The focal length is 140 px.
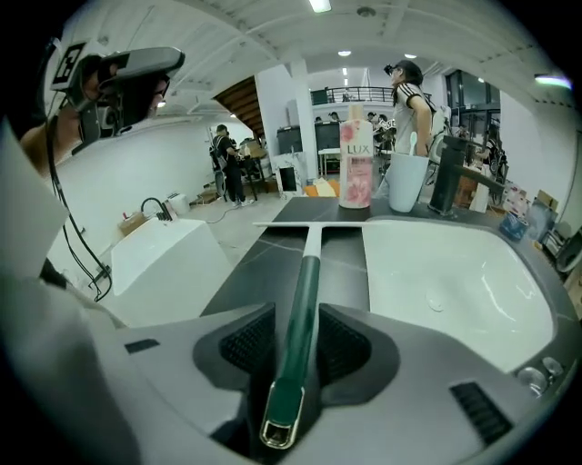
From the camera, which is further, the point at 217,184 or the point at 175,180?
the point at 175,180

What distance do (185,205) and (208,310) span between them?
4099 mm

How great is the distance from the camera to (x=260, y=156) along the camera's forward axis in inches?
113.07

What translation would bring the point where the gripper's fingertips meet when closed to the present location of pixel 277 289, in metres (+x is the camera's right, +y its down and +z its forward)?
(-0.011, 0.010, 0.052)

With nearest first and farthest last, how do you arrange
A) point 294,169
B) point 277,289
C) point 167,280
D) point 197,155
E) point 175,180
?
point 277,289 < point 167,280 < point 294,169 < point 175,180 < point 197,155

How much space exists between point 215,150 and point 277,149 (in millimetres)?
1426

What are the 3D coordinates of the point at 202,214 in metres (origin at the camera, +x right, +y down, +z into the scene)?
(-2.049, -0.501, 2.764)

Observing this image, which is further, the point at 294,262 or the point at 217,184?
the point at 217,184

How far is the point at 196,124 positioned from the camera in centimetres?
320.0

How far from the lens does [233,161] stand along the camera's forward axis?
219.6 cm

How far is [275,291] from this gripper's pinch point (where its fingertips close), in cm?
5.3

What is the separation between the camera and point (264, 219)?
2060 millimetres

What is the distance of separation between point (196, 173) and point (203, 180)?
1.021 feet

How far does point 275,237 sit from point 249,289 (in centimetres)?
10.7

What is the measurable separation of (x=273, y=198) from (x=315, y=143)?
1349 mm

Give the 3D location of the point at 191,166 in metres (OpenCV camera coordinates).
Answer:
(-3.218, -2.234, 3.497)

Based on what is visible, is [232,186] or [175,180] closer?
[232,186]

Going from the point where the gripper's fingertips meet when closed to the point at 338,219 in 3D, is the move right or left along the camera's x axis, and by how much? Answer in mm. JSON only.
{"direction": "right", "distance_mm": 99}

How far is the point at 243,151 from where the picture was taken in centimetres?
258.3

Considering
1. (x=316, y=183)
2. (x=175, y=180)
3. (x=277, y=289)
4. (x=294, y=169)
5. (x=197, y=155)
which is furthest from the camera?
(x=197, y=155)

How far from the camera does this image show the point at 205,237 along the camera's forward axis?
90.6cm

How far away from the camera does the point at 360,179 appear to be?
251 millimetres

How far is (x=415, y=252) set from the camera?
16.5 centimetres

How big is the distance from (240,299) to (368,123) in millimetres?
356

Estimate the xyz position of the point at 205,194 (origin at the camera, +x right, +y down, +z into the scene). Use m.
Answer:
(-2.630, -1.277, 3.661)

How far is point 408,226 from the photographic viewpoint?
214 mm

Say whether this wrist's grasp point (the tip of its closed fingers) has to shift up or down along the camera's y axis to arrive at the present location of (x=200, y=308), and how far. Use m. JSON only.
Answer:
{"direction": "down", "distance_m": 0.511}
